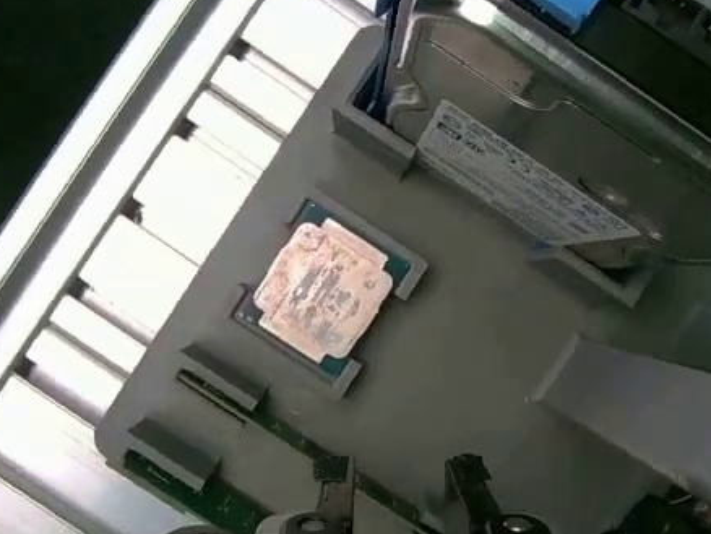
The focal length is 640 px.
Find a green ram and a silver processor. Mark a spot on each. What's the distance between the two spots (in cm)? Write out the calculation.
Green ram: pixel (278, 435), depth ~ 23.6 cm
Silver processor: pixel (322, 291), depth ~ 24.1 cm
Offset in the image plane ~ 5.5 cm
Depth offset = 24.1 - 23.6 = 0.5 cm
Distance = sqrt(offset in the image plane**2 + depth offset**2) = sqrt(5.5**2 + 0.5**2) = 5.5 cm
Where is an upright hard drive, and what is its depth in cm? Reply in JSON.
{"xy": [562, 167], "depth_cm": 15.3}
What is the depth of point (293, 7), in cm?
26.0
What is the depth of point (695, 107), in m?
0.110
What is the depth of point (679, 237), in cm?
14.8
